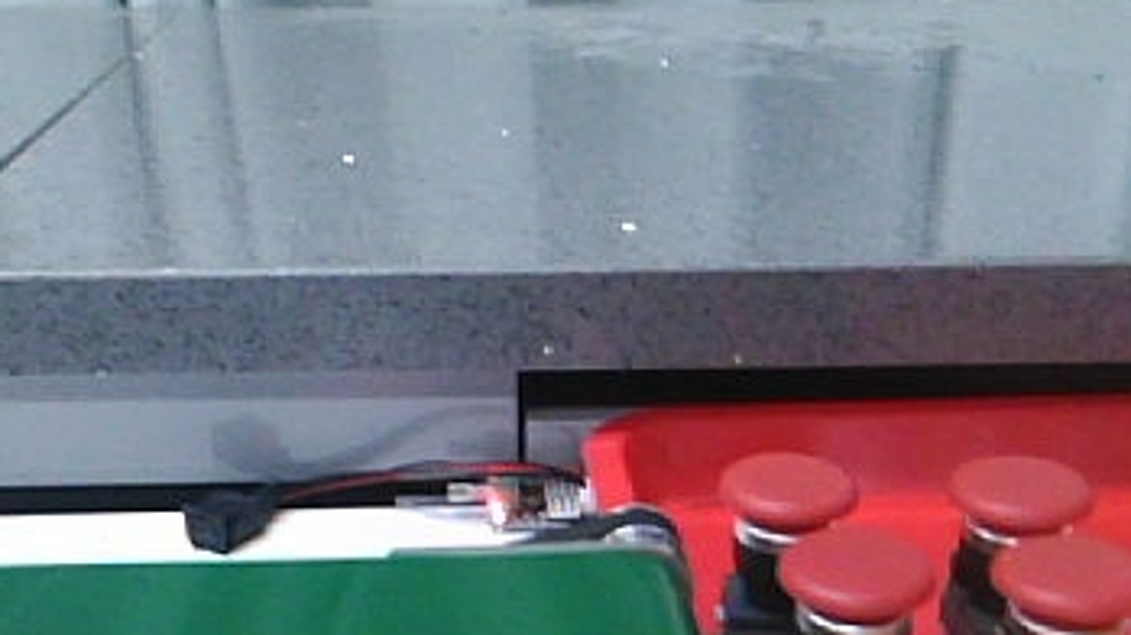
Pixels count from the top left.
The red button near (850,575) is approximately 1.4 in in width.
